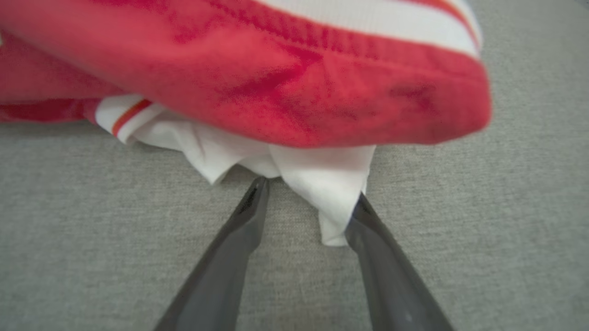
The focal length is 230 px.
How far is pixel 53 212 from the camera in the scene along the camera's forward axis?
93 millimetres

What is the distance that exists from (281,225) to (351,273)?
3.3cm

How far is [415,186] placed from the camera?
10.4 centimetres

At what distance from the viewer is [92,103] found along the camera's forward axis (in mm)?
93

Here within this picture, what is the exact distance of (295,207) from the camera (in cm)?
9.7

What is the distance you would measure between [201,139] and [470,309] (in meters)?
0.126

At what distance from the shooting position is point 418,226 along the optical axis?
0.316 feet

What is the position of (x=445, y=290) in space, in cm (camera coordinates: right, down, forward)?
(6.0, 4.9, 8.7)

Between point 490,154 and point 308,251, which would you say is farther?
point 490,154

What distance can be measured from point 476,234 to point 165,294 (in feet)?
0.421

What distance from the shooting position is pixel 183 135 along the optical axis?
9.4 cm

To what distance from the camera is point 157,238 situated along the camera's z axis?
91 mm

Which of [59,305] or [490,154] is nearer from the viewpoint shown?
[59,305]

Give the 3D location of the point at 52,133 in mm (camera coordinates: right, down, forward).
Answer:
(-123, -16, 110)

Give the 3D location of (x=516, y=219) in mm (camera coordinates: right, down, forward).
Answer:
(100, 25, 99)

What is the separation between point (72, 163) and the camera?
103 millimetres

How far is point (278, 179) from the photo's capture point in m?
0.102

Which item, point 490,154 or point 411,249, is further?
point 490,154

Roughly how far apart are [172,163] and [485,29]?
235 mm
